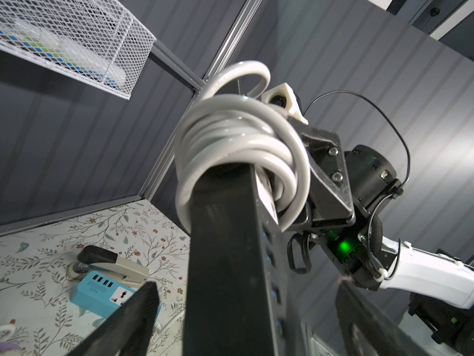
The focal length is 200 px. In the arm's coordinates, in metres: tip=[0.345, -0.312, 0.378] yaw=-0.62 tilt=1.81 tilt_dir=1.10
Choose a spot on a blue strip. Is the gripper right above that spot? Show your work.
Blue strip: at (100, 295)
Going straight down, the gripper lands at: (246, 290)
Offset right in the image ≈ -0.124 m
Offset up in the image ≈ 0.243 m, ignoring height (the point only appears below the landing spot because of the viewpoint)
Image right, in the arm's axes = (cos(yaw), sin(yaw)) = (cos(-0.62), sin(-0.62)) = (0.814, -0.581)
Image up, in the arm's axes = (-sin(yaw), cos(yaw)) = (0.581, 0.814)
Move = offset right × image right + offset up × image up = -0.124 × (0.814, -0.581) + 0.243 × (0.581, 0.814) = (0.040, 0.270) m
Target = tip + move = (0.345, -0.312) + (0.040, 0.270) = (0.385, -0.042) m
Length of the move = √(0.040² + 0.270²) = 0.273 m
Lined up (within 0.02 m)? 0.273 ≥ 0.02, so no
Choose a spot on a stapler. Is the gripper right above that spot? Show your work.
Stapler: at (116, 265)
Going straight down, the gripper lands at: (246, 290)
Offset right in the image ≈ -0.139 m
Offset up in the image ≈ 0.299 m
Image right, in the arm's axes = (cos(yaw), sin(yaw)) = (cos(-0.62), sin(-0.62)) = (0.814, -0.581)
Image up, in the arm's axes = (-sin(yaw), cos(yaw)) = (0.581, 0.814)
Move = offset right × image right + offset up × image up = -0.139 × (0.814, -0.581) + 0.299 × (0.581, 0.814) = (0.061, 0.324) m
Target = tip + move = (0.345, -0.312) + (0.061, 0.324) = (0.406, 0.012) m
Length of the move = √(0.061² + 0.324²) = 0.330 m
Lined up (within 0.02 m)? 0.330 ≥ 0.02, so no
